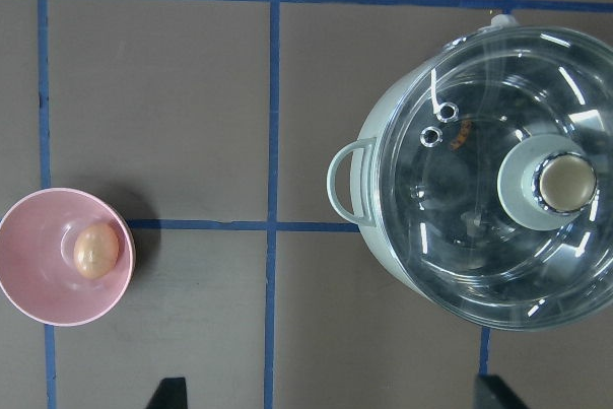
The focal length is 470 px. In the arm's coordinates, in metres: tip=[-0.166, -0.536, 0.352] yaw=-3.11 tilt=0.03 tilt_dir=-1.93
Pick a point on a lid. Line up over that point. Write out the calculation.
Lid: at (471, 208)
Spot straight below the gripper: (299, 247)
Offset right in the picture ≈ 0.167 m
Offset up in the picture ≈ 0.044 m
Picture right, in the arm's axes = (cos(yaw), sin(yaw)) = (cos(-3.11), sin(-3.11)) = (-1.000, -0.032)
Picture up, in the arm's axes = (-sin(yaw), cos(yaw)) = (0.032, -1.000)
Move = offset right × picture right + offset up × picture up = 0.167 × (-1.000, -0.032) + 0.044 × (0.032, -1.000) = (-0.166, -0.049) m
Target = tip + move = (-0.166, -0.536) + (-0.166, -0.049) = (-0.332, -0.585) m
Length of the move = √((-0.166)² + (-0.049)²) = 0.173 m
Lined up before moving (within 0.02 m)? 0.173 ≥ 0.02, so no
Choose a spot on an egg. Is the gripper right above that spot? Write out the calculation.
Egg: at (96, 251)
Spot straight below the gripper: (299, 247)
Offset right in the picture ≈ -0.204 m
Offset up in the picture ≈ 0.002 m
Picture right, in the arm's axes = (cos(yaw), sin(yaw)) = (cos(-3.11), sin(-3.11)) = (-1.000, -0.032)
Picture up, in the arm's axes = (-sin(yaw), cos(yaw)) = (0.032, -1.000)
Move = offset right × picture right + offset up × picture up = -0.204 × (-1.000, -0.032) + 0.002 × (0.032, -1.000) = (0.204, 0.005) m
Target = tip + move = (-0.166, -0.536) + (0.204, 0.005) = (0.038, -0.531) m
Length of the move = √(0.204² + 0.005²) = 0.204 m
Lined up (within 0.02 m)? 0.204 ≥ 0.02, so no
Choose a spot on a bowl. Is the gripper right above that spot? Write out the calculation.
Bowl: at (36, 284)
Spot straight below the gripper: (299, 247)
Offset right in the picture ≈ -0.269 m
Offset up in the picture ≈ -0.032 m
Picture right, in the arm's axes = (cos(yaw), sin(yaw)) = (cos(-3.11), sin(-3.11)) = (-1.000, -0.032)
Picture up, in the arm's axes = (-sin(yaw), cos(yaw)) = (0.032, -1.000)
Move = offset right × picture right + offset up × picture up = -0.269 × (-1.000, -0.032) + (-0.032) × (0.032, -1.000) = (0.268, 0.041) m
Target = tip + move = (-0.166, -0.536) + (0.268, 0.041) = (0.102, -0.495) m
Length of the move = √(0.268² + 0.041²) = 0.271 m
Lined up (within 0.02 m)? 0.271 ≥ 0.02, so no
